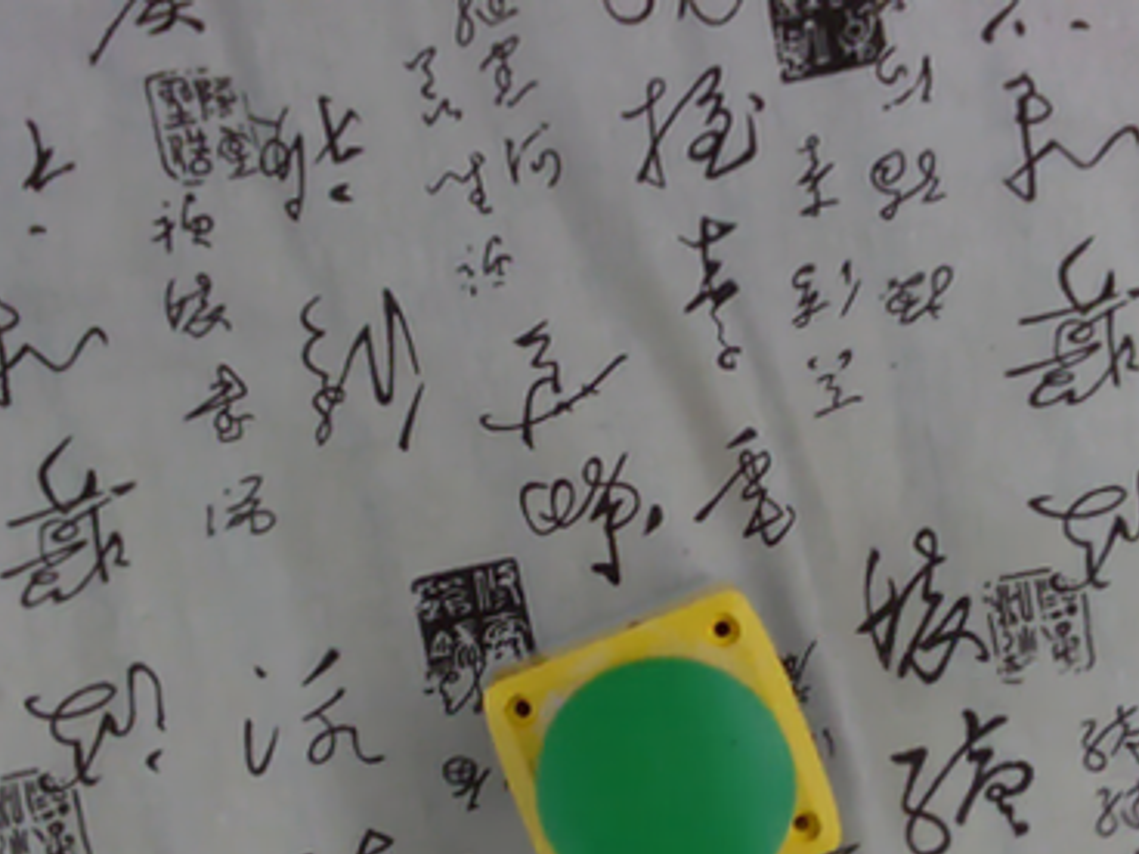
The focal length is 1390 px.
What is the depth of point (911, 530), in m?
0.399
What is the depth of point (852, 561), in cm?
40.0
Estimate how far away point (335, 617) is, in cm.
40.1
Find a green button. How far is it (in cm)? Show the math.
Location: (666, 762)
Edges: (537, 784), (793, 784)
Size in the image = 793 - 537 = 256 px
True size: about 5.9 cm
Distance from the camera = focal length * true size / size in the image = 1390 * 5.9 / 256 = 32.0 cm
